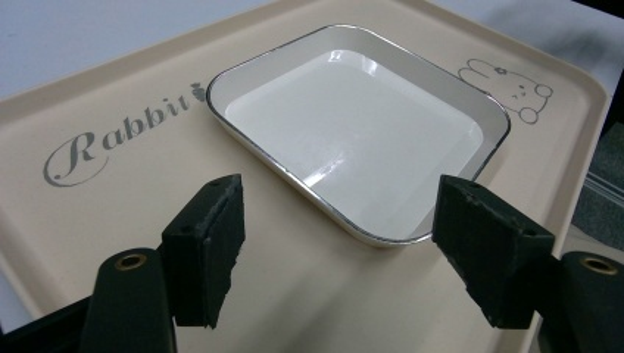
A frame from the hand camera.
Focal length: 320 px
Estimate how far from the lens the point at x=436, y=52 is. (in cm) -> It's roughly 28.9 cm from the lens.
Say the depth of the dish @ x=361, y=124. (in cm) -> I'd estimate 21.8 cm.
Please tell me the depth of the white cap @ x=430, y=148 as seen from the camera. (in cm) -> This image doesn't seem to have a white cap in it.
